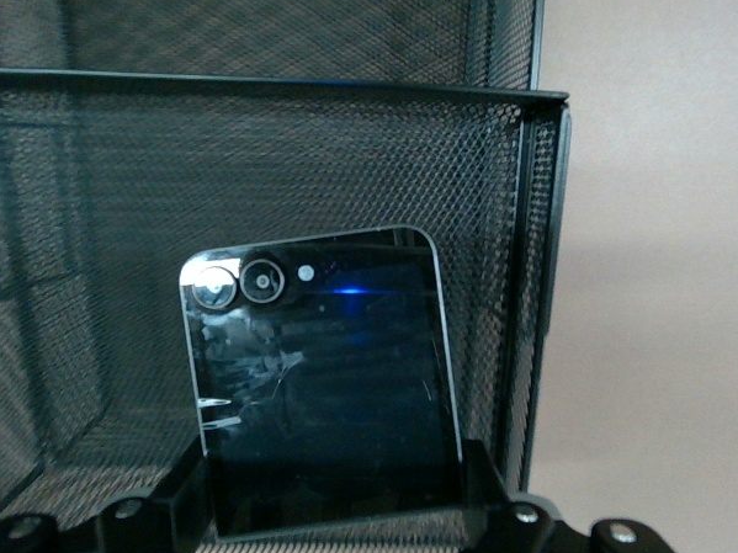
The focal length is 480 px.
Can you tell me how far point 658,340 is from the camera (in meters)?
0.331

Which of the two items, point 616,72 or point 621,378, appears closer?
point 616,72

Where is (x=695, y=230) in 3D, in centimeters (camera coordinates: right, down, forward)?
(22.1, -3.1, 31.6)

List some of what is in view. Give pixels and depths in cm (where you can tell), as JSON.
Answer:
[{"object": "black mesh basket", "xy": [287, 145]}, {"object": "black flip phone", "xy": [318, 368], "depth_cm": 13.4}]

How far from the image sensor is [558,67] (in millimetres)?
293

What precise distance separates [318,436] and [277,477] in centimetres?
1.6

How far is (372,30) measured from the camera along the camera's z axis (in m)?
0.283

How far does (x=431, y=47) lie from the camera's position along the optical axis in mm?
286

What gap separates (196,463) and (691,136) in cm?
34.1

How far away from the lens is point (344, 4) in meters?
0.280

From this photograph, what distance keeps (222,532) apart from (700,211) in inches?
13.39

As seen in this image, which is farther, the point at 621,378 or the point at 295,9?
the point at 621,378

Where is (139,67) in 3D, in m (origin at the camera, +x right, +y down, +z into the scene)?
(-0.136, -0.124, 0.284)

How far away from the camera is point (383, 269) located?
0.433ft

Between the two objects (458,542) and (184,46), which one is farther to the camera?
(184,46)

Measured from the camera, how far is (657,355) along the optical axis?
334 mm

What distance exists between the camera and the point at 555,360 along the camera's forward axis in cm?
33.2

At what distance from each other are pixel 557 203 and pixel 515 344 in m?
0.058
